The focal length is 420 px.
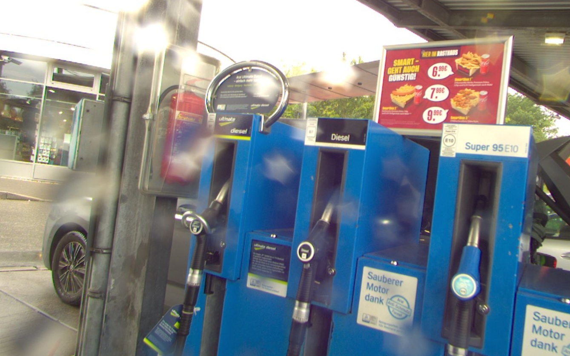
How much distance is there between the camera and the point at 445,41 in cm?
133

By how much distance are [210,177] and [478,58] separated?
4.08 feet

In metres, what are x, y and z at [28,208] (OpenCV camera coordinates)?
(-5.41, 0.61, 9.23)

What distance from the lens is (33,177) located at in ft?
44.1

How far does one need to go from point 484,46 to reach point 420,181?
0.50 metres

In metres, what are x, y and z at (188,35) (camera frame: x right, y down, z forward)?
(-0.45, -0.64, 1.97)

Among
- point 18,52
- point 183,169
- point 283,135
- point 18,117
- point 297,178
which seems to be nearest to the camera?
point 283,135

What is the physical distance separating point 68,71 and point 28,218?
8331 mm

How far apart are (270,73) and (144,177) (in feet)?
3.28

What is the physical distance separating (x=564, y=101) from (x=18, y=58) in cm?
1749

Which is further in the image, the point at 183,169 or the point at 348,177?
the point at 183,169

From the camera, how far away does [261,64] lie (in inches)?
56.7

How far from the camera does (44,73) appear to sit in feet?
51.6

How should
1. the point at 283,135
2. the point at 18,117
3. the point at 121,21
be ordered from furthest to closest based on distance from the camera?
1. the point at 18,117
2. the point at 121,21
3. the point at 283,135

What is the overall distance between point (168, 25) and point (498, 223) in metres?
1.89

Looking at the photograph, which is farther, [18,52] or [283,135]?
[18,52]

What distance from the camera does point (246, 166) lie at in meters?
1.42

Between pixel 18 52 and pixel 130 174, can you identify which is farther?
pixel 18 52

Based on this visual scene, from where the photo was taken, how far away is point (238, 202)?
2.82 meters

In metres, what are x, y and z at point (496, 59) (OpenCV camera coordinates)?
(0.58, -0.31, 1.11)

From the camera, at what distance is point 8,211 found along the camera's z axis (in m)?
8.66

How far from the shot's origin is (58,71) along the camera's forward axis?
49.3 ft

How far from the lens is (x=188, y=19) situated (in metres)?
1.97
